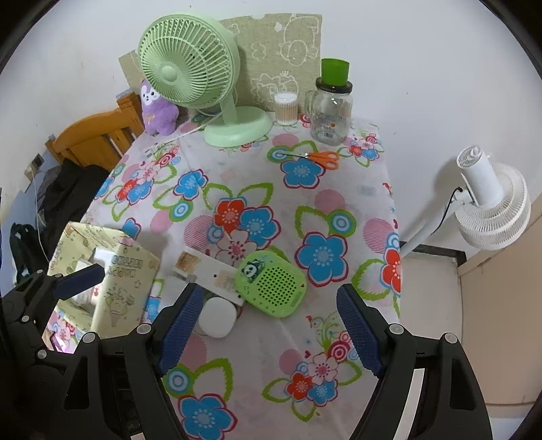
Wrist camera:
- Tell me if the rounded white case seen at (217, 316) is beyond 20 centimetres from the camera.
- Yes
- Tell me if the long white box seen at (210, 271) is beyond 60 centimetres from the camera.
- No
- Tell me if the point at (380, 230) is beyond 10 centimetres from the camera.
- Yes
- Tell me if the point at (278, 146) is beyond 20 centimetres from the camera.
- Yes
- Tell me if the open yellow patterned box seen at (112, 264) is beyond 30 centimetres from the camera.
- No
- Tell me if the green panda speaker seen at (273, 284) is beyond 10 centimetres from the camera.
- Yes
